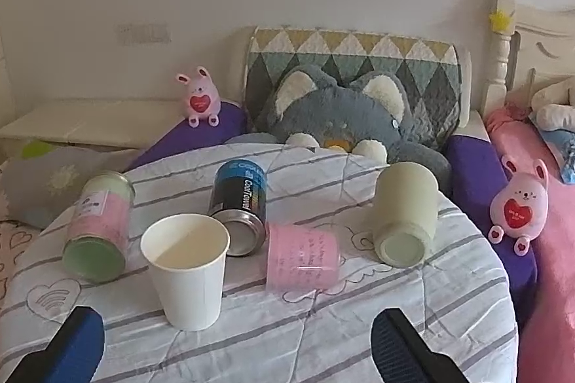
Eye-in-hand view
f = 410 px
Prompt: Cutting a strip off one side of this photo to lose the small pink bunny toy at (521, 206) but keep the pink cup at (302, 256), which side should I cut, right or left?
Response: right

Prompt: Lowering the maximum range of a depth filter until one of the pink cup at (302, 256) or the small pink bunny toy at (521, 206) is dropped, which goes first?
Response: the small pink bunny toy

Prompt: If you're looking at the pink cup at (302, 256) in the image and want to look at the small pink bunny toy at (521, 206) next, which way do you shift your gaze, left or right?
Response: right

